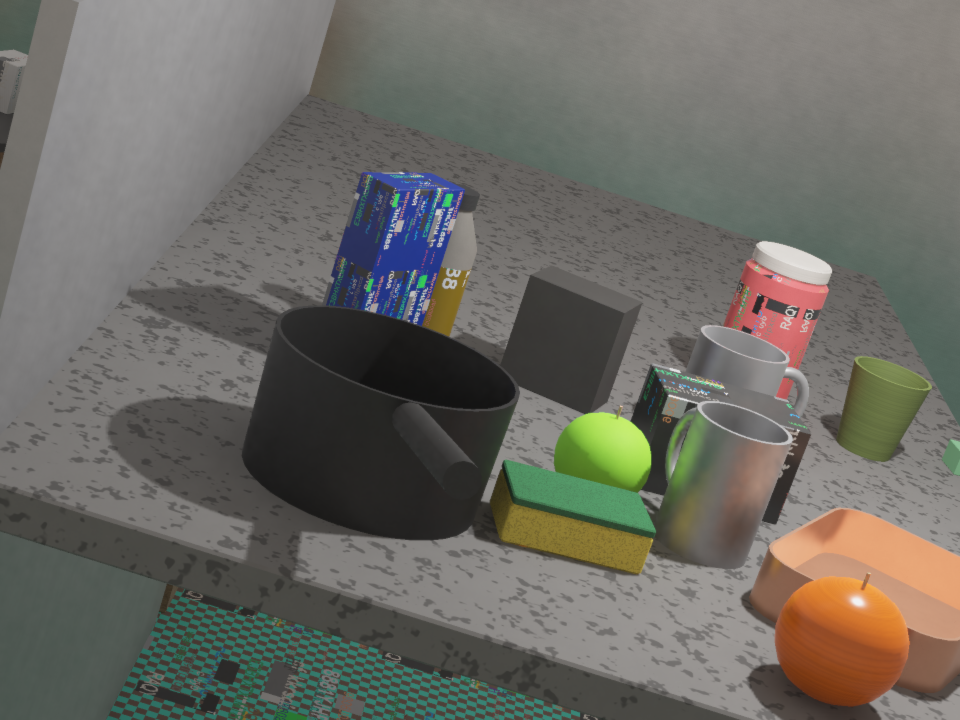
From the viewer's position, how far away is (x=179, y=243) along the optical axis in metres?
1.72

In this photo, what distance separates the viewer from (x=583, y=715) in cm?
291.1

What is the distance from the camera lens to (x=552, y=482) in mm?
1341

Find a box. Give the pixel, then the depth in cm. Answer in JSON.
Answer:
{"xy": [394, 244], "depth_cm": 148.5}

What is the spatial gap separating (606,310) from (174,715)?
46.74 inches

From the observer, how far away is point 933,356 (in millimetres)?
3951

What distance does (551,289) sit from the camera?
5.286 feet

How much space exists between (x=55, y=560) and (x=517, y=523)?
1.629 ft

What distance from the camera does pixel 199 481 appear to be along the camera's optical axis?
4.080ft

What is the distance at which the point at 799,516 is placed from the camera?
5.073 ft

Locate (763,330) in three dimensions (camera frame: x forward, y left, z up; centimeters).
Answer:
(175.5, -25.6, 2.7)

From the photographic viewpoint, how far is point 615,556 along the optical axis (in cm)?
131.7

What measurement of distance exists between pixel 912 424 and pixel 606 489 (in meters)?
0.65

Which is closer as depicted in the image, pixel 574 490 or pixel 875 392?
pixel 574 490

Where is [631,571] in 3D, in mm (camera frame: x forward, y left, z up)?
(1322, -103, -144)

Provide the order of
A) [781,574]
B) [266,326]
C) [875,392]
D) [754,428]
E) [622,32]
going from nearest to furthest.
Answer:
[781,574] → [754,428] → [266,326] → [875,392] → [622,32]

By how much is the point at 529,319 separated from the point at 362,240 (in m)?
0.20

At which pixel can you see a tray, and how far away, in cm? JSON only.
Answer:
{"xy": [893, 571], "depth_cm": 147.0}

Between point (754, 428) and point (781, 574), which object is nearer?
point (781, 574)
